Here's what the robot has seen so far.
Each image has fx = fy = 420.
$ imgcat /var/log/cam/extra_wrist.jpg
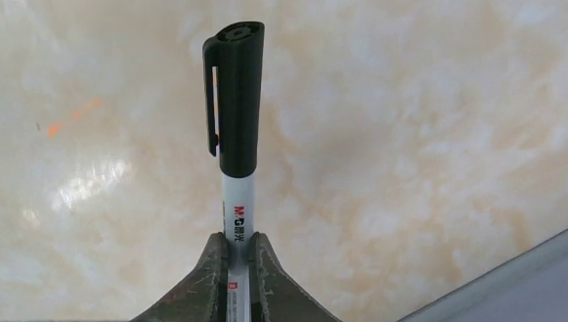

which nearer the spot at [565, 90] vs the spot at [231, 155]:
the spot at [231, 155]
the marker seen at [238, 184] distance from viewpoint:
121 mm
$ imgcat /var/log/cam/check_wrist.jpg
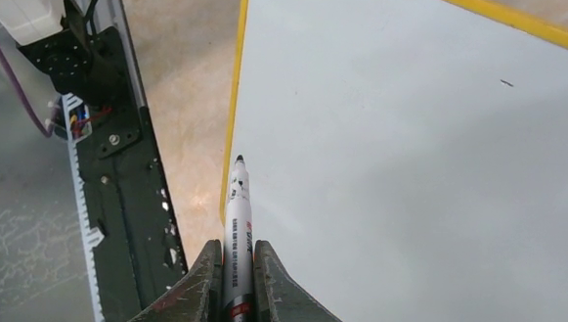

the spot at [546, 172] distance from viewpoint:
199 mm
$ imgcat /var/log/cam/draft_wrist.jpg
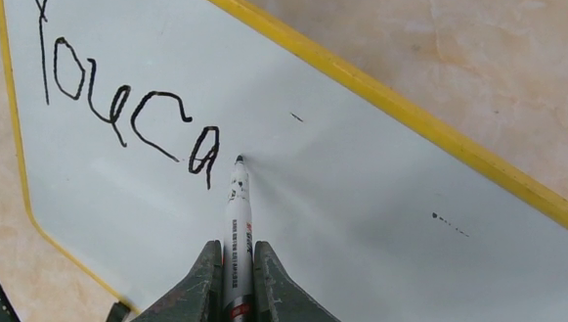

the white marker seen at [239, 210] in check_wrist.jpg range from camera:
150 mm
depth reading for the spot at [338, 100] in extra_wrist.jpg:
230 mm
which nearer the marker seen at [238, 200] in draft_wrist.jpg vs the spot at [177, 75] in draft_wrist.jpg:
the marker seen at [238, 200] in draft_wrist.jpg
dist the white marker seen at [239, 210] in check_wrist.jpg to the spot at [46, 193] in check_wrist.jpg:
512 mm
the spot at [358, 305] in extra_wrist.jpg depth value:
268 mm
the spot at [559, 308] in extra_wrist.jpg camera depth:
309 mm
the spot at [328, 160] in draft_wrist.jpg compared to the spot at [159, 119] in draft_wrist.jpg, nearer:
the spot at [328, 160] in draft_wrist.jpg
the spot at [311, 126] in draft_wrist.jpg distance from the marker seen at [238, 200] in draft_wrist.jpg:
42 mm
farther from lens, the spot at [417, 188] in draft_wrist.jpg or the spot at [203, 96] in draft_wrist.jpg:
the spot at [203, 96] in draft_wrist.jpg
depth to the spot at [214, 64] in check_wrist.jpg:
536 mm
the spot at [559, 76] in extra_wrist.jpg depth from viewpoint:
258 mm
